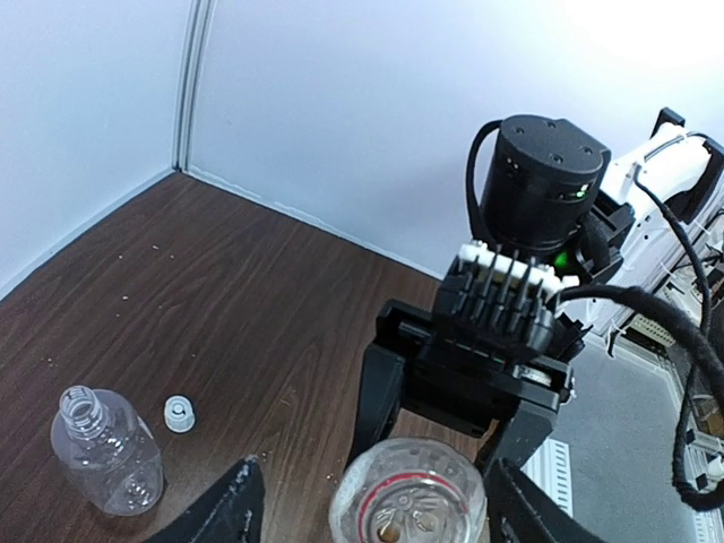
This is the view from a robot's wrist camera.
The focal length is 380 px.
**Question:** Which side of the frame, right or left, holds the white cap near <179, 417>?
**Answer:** Left.

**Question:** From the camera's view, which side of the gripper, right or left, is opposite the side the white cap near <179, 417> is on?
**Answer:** Right.

